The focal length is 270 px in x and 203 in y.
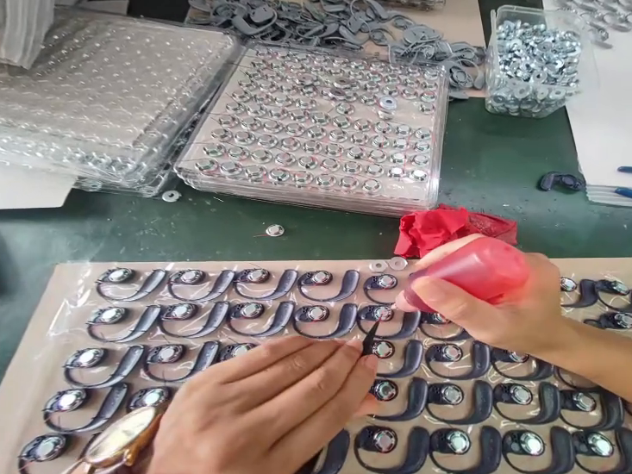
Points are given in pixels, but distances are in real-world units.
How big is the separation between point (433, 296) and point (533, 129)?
0.35 metres

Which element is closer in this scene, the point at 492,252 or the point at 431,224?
the point at 492,252

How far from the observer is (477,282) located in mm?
118

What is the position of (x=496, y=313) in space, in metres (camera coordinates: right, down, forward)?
(0.096, 0.055, 0.127)

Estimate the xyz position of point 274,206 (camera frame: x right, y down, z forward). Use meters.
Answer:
(-0.039, -0.041, 0.292)

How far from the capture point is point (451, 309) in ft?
0.41

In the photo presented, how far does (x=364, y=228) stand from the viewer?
0.27 metres

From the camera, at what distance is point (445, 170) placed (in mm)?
278

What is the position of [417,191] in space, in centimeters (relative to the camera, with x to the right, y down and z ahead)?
(8.6, -5.1, 21.4)

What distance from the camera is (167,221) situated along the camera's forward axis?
11.89 inches

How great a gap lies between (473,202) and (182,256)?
0.30m

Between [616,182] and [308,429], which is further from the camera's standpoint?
[616,182]

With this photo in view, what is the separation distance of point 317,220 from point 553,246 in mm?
248

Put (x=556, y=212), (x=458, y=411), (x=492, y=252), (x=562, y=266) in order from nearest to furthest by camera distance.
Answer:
1. (x=492, y=252)
2. (x=458, y=411)
3. (x=562, y=266)
4. (x=556, y=212)

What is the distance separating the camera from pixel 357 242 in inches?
10.44

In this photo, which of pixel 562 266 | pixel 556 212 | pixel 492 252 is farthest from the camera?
pixel 556 212

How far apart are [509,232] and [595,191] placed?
0.14m

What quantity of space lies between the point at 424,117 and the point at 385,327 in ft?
0.84

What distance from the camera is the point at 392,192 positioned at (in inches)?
8.61

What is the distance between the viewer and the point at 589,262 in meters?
0.21

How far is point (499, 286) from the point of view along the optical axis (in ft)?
0.38

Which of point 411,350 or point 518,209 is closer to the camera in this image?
point 411,350

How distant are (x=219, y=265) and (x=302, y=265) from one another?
74 millimetres
